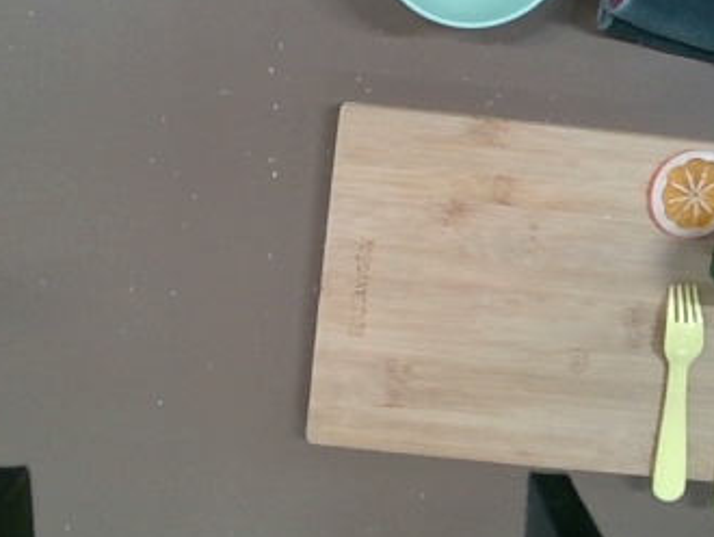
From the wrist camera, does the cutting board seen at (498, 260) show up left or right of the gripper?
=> right
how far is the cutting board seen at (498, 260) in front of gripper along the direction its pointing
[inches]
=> 15.2 inches
